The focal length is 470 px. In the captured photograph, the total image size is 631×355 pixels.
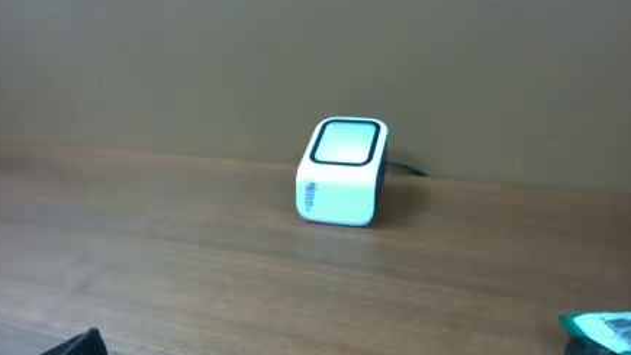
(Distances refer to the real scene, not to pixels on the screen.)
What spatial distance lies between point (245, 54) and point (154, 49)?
149 mm

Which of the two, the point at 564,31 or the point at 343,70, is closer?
the point at 564,31

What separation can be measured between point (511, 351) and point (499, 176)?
305mm

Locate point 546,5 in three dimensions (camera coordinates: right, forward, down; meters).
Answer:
(0.251, 0.503, -0.188)

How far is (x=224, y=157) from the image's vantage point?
0.73 m

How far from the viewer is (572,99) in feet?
1.74

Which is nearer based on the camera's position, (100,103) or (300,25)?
(300,25)

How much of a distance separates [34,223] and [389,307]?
437 mm

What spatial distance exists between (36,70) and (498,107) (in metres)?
0.72

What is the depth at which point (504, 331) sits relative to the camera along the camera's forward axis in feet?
1.17

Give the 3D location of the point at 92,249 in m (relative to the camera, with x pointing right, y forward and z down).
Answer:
(-0.236, 0.503, 0.077)

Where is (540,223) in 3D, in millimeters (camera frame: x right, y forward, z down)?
(242, 495, 50)

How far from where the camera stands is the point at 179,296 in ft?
1.39

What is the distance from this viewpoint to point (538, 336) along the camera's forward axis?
0.35 metres

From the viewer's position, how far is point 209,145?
28.85 inches

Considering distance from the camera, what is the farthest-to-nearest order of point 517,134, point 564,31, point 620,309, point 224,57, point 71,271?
1. point 224,57
2. point 517,134
3. point 564,31
4. point 71,271
5. point 620,309

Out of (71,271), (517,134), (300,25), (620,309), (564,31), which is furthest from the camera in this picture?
(300,25)

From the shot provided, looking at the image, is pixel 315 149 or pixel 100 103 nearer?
pixel 315 149

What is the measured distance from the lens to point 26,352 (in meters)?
0.37

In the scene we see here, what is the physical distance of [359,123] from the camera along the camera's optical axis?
0.56 m

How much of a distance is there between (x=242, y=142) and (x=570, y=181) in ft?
1.48

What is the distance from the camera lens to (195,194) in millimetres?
613

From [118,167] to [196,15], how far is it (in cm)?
25.7
